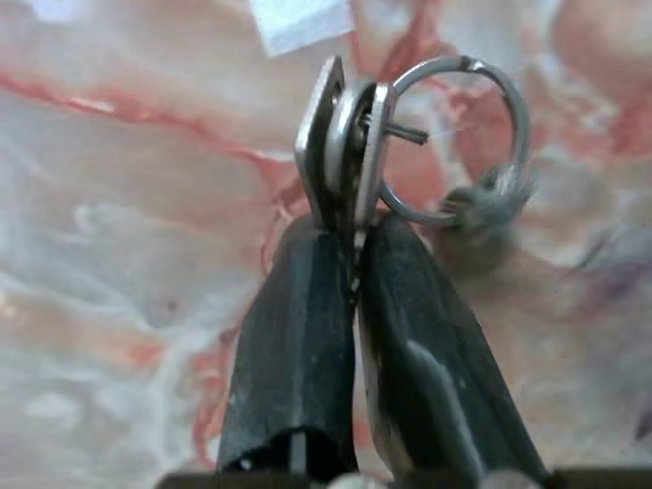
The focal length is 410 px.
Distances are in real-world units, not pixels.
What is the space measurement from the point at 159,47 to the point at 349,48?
79 mm

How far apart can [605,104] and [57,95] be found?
0.265 meters

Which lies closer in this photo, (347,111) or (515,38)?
(347,111)

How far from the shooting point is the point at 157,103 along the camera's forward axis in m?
0.174

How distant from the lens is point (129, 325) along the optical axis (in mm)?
216

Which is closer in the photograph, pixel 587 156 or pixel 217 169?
pixel 217 169

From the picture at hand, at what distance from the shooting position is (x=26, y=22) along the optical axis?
0.497 ft

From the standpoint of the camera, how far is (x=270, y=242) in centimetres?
21.2

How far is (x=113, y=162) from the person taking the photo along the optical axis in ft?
0.590

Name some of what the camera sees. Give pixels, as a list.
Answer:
- key ring (456, 139)

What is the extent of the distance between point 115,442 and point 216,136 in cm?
19.9

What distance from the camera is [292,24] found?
0.558ft

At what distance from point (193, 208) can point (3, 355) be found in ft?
0.413

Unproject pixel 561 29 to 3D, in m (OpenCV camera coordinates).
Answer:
(0.113, -0.102, 0.196)

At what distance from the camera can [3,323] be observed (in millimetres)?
201

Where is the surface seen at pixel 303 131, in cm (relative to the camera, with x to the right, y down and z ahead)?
(-0.4, -2.0, 7.4)

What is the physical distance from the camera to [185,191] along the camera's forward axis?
192 millimetres

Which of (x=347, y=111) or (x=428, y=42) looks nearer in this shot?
(x=347, y=111)
